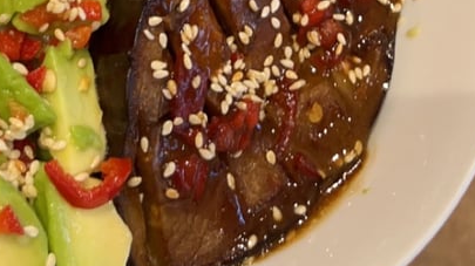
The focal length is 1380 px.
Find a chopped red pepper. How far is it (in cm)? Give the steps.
Position in the image: (92, 192)
Endpoints: (55, 186), (128, 177)
Apparent size = √((128 - 55)² + (186 - 177)²) = 74 px
True size ≈ 1.6 cm
Depth = focal length × true size / apparent size = 1380 × 1.6 / 74 = 29.8 cm
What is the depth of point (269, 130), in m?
0.326
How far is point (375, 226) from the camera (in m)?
0.315
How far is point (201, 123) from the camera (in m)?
0.316
